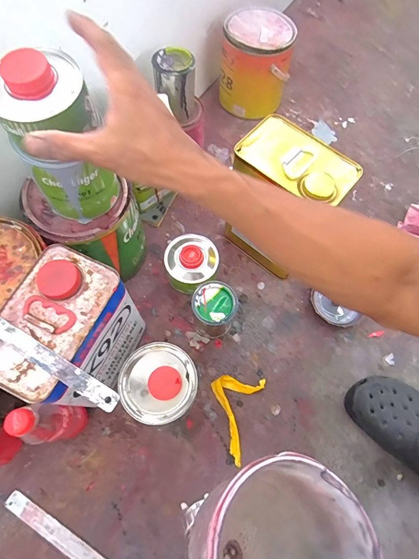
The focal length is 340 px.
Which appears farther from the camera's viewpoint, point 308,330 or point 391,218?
point 391,218

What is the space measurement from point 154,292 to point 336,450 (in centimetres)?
42.8

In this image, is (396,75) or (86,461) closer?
(86,461)

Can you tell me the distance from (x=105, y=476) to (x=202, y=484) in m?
0.16

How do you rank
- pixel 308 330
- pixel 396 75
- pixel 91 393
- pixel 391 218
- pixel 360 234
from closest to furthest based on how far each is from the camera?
pixel 360 234 < pixel 91 393 < pixel 308 330 < pixel 391 218 < pixel 396 75

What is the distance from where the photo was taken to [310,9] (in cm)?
107.2

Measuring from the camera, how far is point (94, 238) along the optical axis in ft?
1.64

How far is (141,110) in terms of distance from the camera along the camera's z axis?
300 mm

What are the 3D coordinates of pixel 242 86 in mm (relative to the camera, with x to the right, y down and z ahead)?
(77, -457, 789)

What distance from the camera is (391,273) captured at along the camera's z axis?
11.38 inches

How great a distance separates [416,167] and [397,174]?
58 millimetres

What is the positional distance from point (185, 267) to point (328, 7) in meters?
1.07

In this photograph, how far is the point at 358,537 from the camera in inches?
8.12

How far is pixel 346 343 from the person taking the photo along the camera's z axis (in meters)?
0.63

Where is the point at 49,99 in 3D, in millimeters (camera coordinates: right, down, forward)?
(-166, -188, 350)

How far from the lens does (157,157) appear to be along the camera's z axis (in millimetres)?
300

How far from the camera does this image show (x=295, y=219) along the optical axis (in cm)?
30.2

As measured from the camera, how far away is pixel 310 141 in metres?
0.50

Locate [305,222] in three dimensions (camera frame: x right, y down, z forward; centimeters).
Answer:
(8.6, -5.1, 30.0)

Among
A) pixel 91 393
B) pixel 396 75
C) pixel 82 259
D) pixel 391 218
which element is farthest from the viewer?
pixel 396 75

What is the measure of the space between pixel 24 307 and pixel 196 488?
39.3 centimetres

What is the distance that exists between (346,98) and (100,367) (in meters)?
0.90

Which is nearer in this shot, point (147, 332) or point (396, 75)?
point (147, 332)
